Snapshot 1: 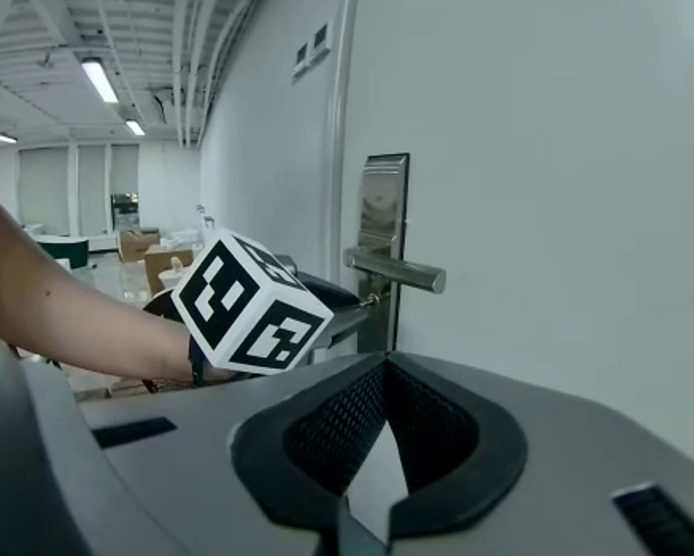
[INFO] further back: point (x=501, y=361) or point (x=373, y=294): Point (x=373, y=294)
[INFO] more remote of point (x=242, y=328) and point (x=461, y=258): Point (x=461, y=258)
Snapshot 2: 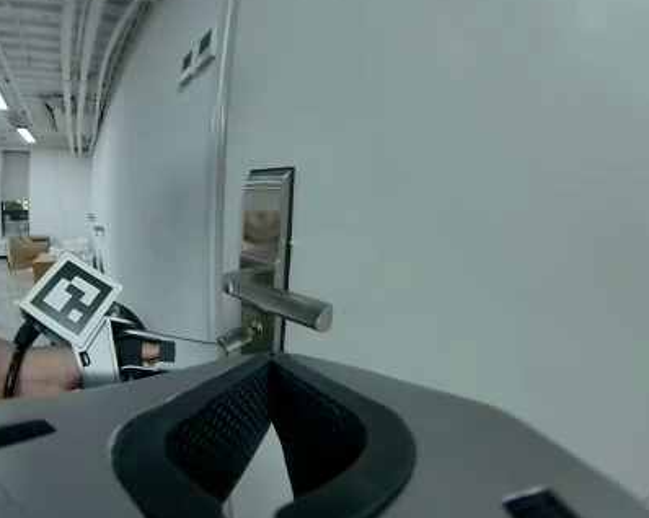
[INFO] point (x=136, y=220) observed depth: 0.900 m
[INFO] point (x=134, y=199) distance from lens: 0.908 m
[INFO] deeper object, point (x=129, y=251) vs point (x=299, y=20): Point (x=129, y=251)
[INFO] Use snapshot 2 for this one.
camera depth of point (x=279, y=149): 0.256 m
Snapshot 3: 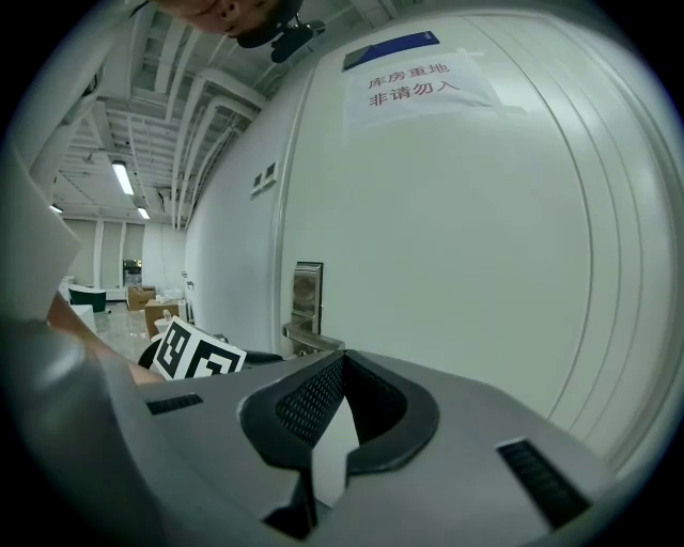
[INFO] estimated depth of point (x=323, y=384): 0.077 m
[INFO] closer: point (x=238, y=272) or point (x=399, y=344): Point (x=399, y=344)
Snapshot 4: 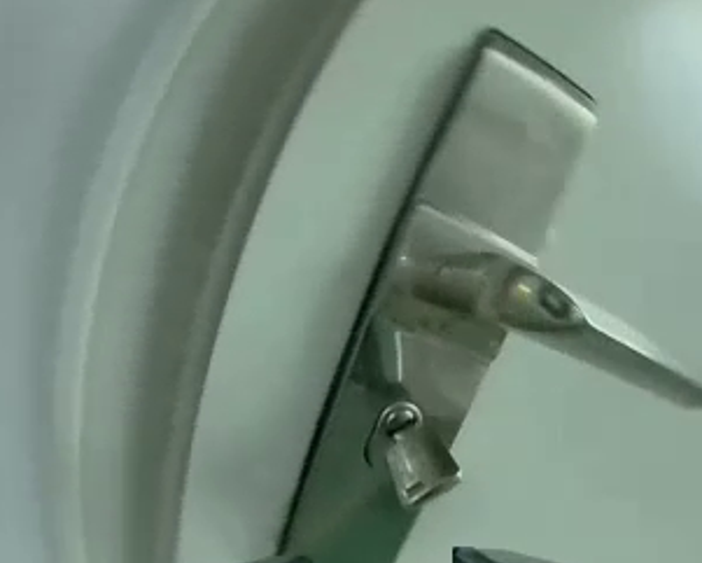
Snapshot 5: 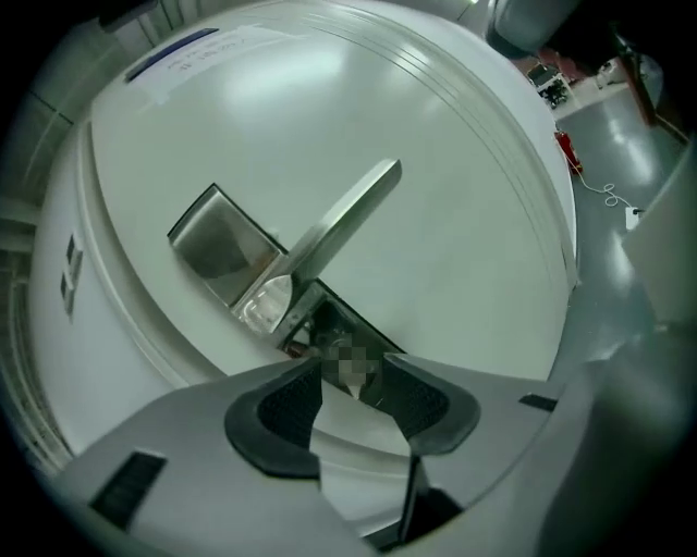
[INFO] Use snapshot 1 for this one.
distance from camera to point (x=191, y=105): 2.408 m
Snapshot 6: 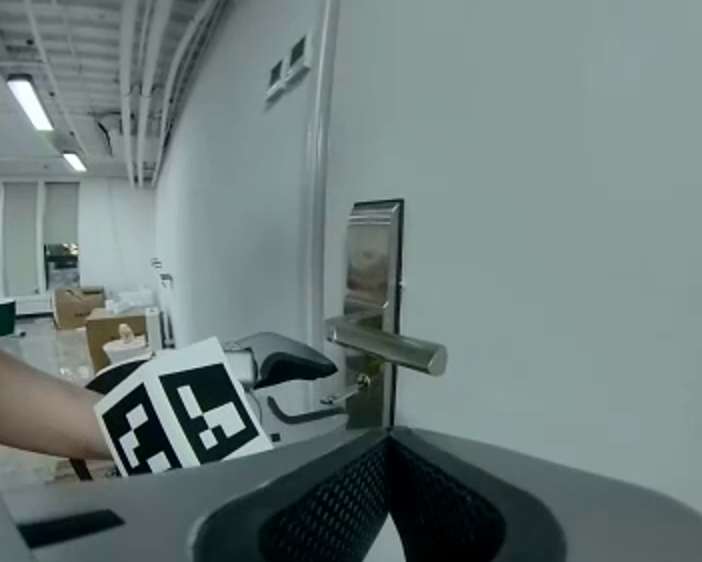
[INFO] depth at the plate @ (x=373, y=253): 0.304 m
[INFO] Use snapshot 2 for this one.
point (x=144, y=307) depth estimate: 0.926 m
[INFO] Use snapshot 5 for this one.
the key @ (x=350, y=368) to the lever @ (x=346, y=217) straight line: 0.130 m
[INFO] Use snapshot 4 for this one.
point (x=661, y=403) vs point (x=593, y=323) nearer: Point (x=593, y=323)
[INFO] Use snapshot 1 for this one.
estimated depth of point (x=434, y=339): 0.280 m
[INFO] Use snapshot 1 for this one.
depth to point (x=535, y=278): 0.173 m
